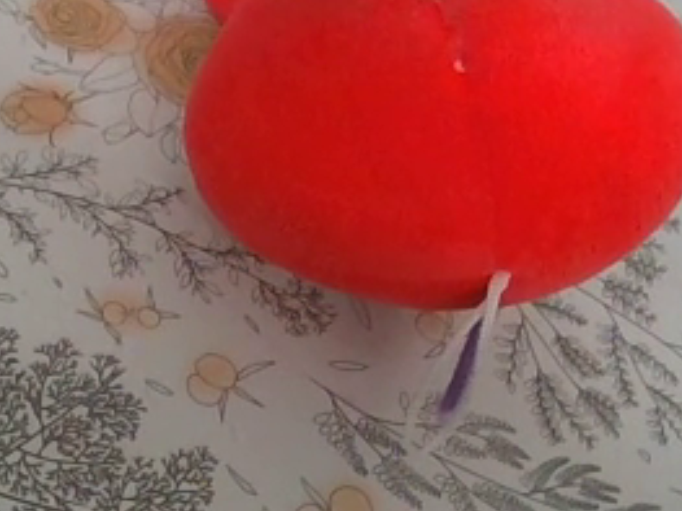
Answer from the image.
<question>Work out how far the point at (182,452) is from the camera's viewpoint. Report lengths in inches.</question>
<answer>10.0 in.</answer>
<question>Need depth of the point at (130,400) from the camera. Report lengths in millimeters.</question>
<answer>255 mm.</answer>
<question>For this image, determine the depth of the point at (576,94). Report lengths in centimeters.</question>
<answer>22.5 cm.</answer>
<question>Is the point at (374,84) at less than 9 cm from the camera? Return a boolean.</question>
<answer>False</answer>
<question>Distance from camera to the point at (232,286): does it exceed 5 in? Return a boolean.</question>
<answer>True</answer>
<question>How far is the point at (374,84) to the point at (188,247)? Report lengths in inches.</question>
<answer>3.4 in.</answer>
